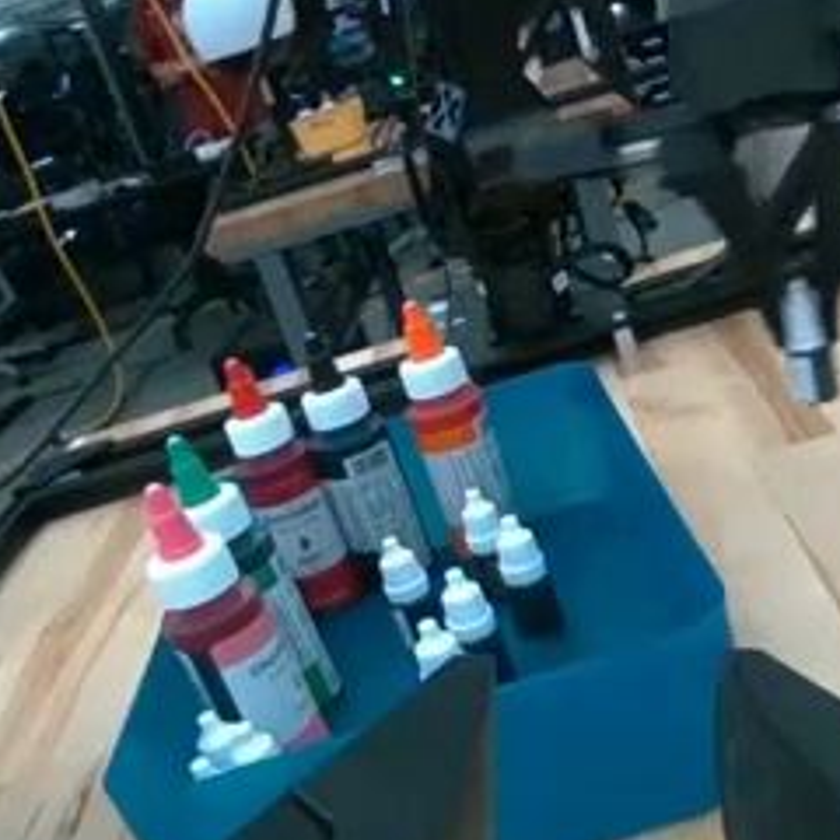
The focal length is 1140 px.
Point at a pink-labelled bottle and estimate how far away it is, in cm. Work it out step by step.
Position in the image: (225, 635)
Opposite edges: (177, 650), (260, 597)
Span in pixels = sqrt((260 - 177)^2 + (650 - 597)^2) = 98 px
Actual span ≈ 3.2 cm
Distance = focal length * actual span / span in pixels = 1140 * 3.2 / 98 = 37.2 cm
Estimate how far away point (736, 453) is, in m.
0.557
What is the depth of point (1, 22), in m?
3.532
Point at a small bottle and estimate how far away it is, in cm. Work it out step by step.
Position in the image: (537, 607)
Opposite edges: (503, 520), (545, 636)
Span in pixels = sqrt((545 - 503)^2 + (636 - 520)^2) = 123 px
Actual span ≈ 5.1 cm
Distance = focal length * actual span / span in pixels = 1140 * 5.1 / 123 = 47.3 cm
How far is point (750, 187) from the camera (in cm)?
40.3
